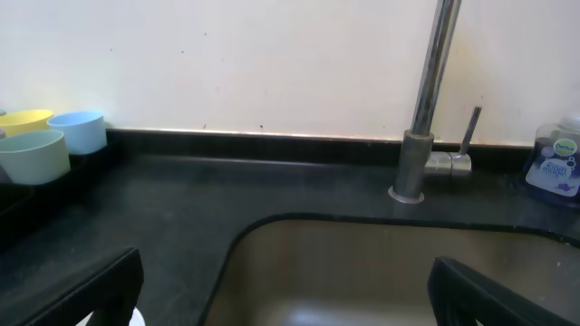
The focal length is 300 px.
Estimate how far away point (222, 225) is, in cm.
36.6
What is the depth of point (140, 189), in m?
0.434
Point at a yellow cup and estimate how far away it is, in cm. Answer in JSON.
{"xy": [24, 121], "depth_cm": 47.2}
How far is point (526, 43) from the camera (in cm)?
41.9
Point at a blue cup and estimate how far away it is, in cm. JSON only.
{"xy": [82, 125], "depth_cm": 44.2}
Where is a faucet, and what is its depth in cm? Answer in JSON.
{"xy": [420, 162], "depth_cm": 38.7}
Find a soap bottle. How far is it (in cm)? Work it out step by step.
Pixel: (550, 180)
Endpoints: (551, 123), (551, 201)
Span in the image = 201 - 123 = 78 px
Real span ≈ 11.2 cm
Distance from the camera = focal length * real span / span in the image = 300 * 11.2 / 78 = 43.1 cm
